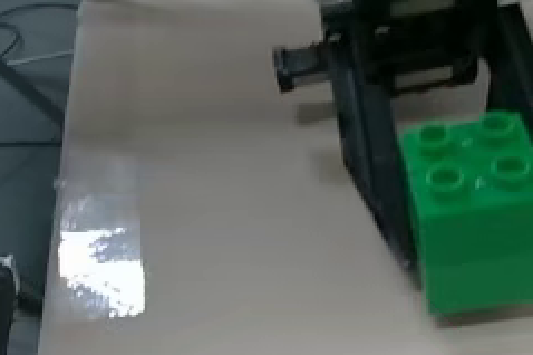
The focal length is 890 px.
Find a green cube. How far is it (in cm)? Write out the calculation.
Location: (478, 186)
Edges: (469, 122), (496, 308)
Size in pixels = √((496 − 469)² + (308 − 122)²) = 188 px
Real size ≈ 4.9 cm
Distance = focal length × real size / size in pixels = 890 × 4.9 / 188 = 23.2 cm
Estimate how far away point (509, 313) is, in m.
0.235
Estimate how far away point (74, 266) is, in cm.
27.6
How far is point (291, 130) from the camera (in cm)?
30.5
